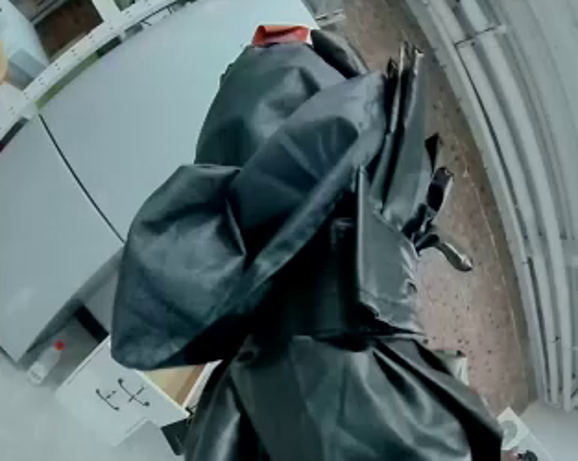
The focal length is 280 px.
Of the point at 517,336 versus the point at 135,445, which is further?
the point at 517,336

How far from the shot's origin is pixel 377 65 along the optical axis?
5.171 ft

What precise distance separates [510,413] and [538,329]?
836 millimetres

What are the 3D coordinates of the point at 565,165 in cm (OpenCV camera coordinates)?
(180.4, -58.7, 138.4)

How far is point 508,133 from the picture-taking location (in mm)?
1396

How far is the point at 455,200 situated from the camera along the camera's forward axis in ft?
5.534

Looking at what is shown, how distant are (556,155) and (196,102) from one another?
2133mm

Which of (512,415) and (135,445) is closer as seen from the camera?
(135,445)

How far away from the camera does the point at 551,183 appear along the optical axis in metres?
1.553

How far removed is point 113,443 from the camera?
2.906 ft

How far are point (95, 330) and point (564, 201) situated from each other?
3.124m

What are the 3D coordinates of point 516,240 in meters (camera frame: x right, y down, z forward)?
(1.647, -0.017, 1.667)

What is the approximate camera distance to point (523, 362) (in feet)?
6.361

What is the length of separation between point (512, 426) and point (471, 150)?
2.365 meters

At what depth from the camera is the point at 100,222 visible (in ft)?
2.700

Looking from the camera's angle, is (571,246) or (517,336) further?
(517,336)

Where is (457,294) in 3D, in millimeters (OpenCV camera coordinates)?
(1201, 414, 1736)

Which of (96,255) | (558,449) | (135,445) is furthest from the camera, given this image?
(558,449)

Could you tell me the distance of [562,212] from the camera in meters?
1.538

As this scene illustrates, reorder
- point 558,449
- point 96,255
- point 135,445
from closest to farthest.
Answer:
point 96,255, point 135,445, point 558,449

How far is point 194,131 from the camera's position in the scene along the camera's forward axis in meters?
0.855

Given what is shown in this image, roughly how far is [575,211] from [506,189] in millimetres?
622

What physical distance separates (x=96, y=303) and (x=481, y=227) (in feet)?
7.972
